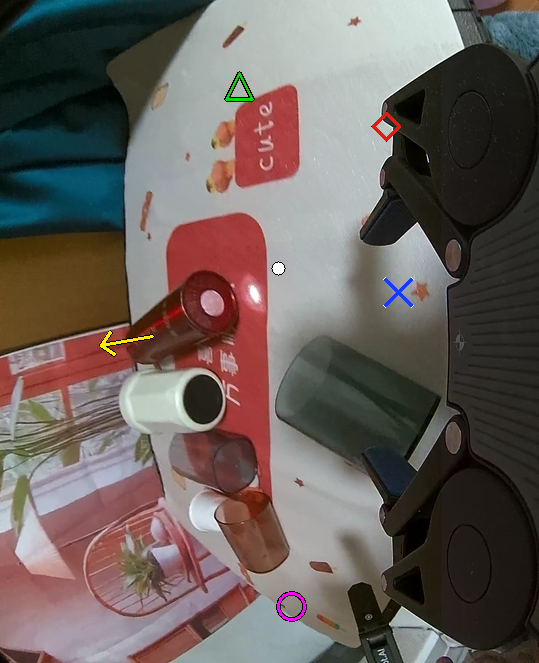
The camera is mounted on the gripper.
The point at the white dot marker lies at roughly 262 millimetres from the camera.
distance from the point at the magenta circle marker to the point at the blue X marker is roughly 538 millimetres
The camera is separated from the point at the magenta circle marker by 396 millimetres.
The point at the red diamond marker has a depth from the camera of 171 millimetres.
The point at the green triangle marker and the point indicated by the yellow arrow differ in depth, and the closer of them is the point at the green triangle marker.
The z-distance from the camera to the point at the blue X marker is 201 millimetres.
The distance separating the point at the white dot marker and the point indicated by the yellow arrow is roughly 594 millimetres.
